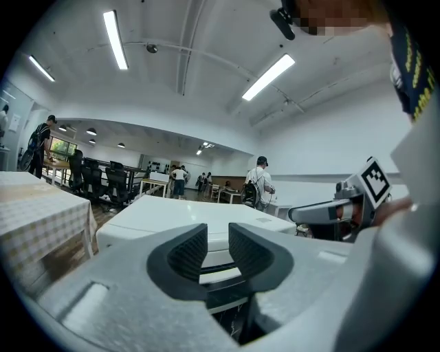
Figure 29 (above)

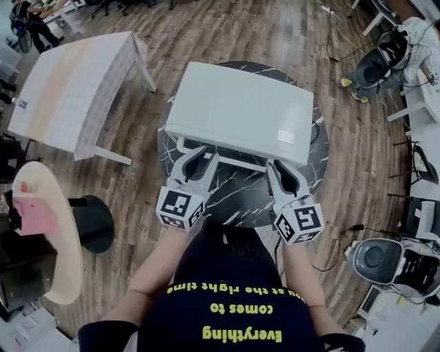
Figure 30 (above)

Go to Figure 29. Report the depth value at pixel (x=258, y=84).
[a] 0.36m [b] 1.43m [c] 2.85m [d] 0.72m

b

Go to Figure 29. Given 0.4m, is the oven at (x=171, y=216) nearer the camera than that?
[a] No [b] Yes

b

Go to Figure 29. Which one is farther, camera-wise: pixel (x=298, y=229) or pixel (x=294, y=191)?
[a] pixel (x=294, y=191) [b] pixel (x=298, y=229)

a

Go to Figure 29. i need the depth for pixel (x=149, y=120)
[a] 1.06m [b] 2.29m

b

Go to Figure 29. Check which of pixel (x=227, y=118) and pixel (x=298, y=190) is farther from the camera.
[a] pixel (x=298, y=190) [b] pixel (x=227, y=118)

b

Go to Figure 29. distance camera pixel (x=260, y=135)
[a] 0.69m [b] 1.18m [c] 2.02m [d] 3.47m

d

